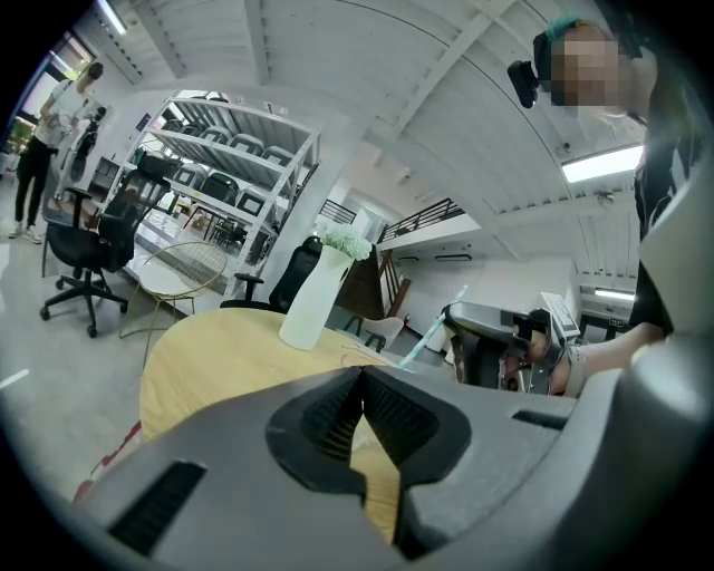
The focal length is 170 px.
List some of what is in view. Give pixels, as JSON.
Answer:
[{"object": "straw", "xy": [430, 335]}]

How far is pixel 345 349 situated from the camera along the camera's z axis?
487 mm

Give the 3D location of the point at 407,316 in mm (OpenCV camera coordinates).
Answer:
(1612, 1038, 5373)

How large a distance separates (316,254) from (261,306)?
0.605m

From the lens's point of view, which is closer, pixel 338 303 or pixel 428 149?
pixel 428 149

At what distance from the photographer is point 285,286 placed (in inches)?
51.64

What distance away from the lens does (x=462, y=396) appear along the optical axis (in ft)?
0.242

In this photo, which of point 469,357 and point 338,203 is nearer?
point 469,357

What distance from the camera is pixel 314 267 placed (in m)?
1.358

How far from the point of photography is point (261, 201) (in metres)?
1.139

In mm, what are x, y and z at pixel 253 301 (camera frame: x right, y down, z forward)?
(-811, 131, 1178)

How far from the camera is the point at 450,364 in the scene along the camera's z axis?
295.1 cm

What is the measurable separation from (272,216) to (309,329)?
133.5 centimetres

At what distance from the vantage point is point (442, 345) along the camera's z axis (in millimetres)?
3510

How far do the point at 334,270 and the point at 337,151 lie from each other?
1.852 m

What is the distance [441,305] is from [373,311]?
1874 millimetres

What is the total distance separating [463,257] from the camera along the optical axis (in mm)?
3552

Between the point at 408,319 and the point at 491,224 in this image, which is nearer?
the point at 491,224
